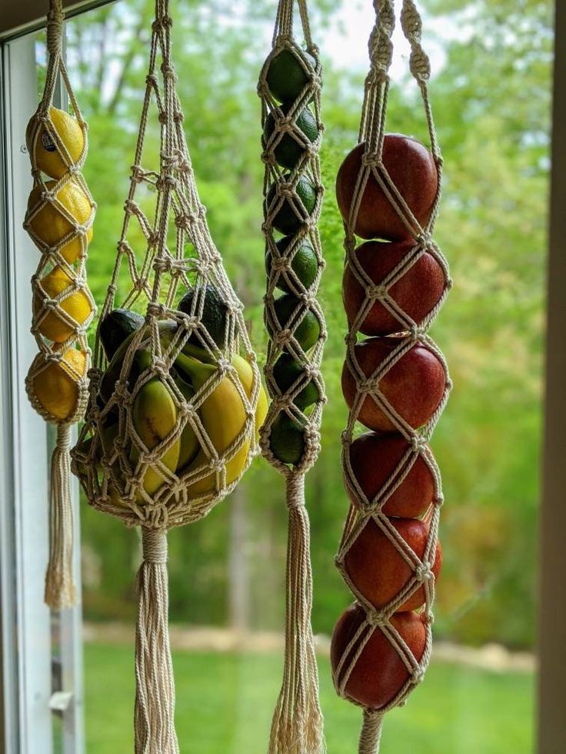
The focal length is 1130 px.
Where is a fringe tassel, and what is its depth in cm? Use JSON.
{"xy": [299, 642], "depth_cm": 93.3}
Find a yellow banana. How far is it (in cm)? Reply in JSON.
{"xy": [217, 423], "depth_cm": 93.7}
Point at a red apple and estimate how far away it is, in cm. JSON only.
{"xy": [376, 657], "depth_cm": 84.7}
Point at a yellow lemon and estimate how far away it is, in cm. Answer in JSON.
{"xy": [58, 220], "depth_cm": 106.1}
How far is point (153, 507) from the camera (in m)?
0.941
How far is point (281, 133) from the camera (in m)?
0.907
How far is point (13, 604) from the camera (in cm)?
132.5
